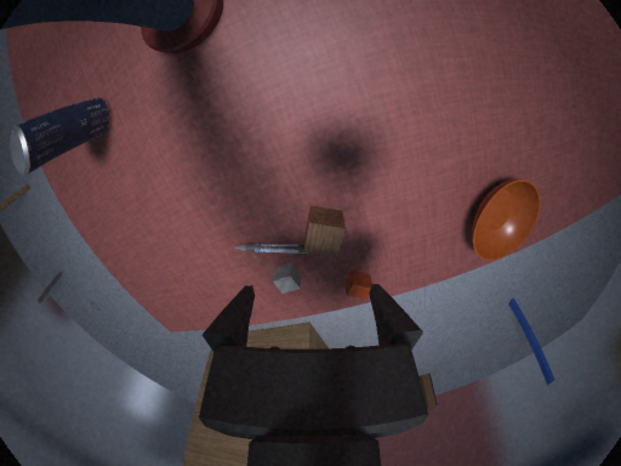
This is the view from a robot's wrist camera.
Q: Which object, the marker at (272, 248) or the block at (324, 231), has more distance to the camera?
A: marker
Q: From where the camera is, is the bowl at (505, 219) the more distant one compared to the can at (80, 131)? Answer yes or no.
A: yes
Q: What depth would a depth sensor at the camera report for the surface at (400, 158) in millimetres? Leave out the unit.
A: 224
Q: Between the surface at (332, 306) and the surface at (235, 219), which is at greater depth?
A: surface at (332, 306)
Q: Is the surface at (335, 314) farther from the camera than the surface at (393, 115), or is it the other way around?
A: surface at (335, 314)
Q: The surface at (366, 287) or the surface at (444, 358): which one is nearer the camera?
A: surface at (366, 287)
